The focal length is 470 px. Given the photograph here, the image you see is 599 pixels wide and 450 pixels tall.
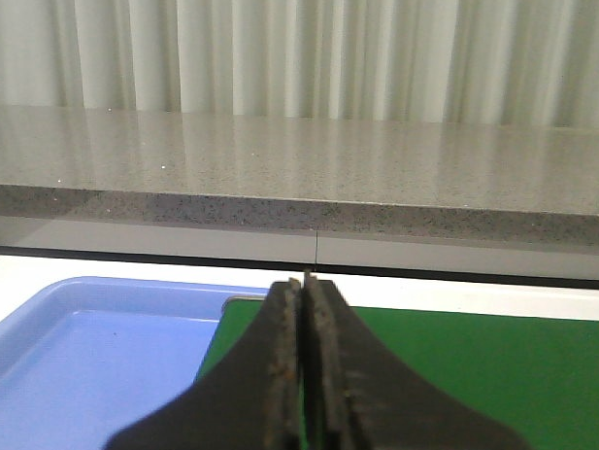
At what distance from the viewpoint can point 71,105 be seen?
1.17 metres

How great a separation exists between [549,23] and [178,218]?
0.86 m

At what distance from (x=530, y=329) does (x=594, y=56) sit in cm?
88.0

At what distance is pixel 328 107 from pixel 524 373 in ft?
2.85

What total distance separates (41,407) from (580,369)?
0.40 metres

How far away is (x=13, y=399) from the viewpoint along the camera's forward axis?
0.39 metres

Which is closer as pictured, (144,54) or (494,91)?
(494,91)

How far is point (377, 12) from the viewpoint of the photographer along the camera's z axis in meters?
1.02

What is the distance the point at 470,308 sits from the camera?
20.79 inches

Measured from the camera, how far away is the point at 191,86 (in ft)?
3.69

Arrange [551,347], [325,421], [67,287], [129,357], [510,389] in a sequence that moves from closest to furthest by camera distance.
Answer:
[325,421] → [510,389] → [551,347] → [129,357] → [67,287]

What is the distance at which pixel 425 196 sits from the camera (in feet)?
1.92

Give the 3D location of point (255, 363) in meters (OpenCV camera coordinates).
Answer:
(-0.007, 0.022, 0.079)

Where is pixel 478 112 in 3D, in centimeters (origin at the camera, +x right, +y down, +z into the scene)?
(39.4, -24.9, 104.5)

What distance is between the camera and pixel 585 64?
3.294 ft

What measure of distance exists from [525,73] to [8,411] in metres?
1.07

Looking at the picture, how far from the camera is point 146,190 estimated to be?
582mm

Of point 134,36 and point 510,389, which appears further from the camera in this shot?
point 134,36

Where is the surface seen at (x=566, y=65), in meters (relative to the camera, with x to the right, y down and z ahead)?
(0.560, -0.334, 0.993)

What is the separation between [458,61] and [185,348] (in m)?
0.86

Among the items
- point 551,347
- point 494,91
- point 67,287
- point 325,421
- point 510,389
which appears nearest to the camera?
point 325,421

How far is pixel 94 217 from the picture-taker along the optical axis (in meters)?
0.60

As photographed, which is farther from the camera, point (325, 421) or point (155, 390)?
point (155, 390)
